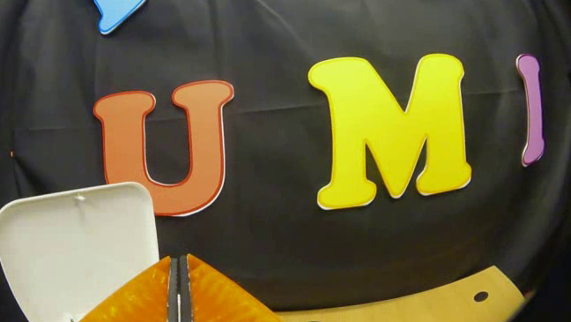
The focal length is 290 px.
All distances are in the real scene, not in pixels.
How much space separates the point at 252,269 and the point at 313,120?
0.338m

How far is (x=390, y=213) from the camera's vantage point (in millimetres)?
518

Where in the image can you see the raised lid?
(77,250)

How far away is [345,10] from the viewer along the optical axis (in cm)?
51.0

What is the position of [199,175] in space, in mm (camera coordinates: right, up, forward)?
(-159, -31, 506)

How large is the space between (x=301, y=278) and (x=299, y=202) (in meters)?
0.182

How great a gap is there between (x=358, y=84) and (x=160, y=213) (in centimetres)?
47.0

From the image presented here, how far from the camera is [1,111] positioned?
0.440 meters

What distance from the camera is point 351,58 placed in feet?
1.636

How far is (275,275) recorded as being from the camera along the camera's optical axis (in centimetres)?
52.6

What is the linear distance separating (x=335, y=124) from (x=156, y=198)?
0.374 m

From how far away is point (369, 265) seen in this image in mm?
534

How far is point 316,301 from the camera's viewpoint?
0.560 m

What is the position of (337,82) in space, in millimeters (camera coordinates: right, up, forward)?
(102, 157, 498)

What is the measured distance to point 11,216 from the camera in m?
0.127
